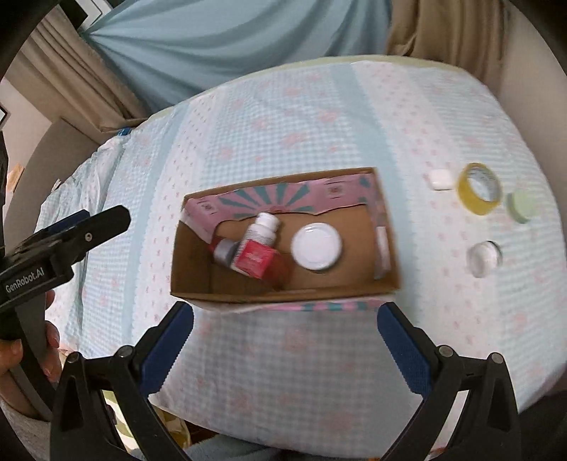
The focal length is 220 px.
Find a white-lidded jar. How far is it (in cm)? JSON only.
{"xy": [316, 245], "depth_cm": 30.3}
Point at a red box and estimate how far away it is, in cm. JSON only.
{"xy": [254, 261], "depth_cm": 27.2}
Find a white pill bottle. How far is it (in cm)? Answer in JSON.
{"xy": [264, 229], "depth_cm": 35.2}
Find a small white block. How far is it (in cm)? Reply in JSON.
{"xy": [440, 179], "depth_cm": 31.1}
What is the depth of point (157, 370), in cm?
6.7
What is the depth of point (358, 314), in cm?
29.8
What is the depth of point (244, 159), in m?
0.46
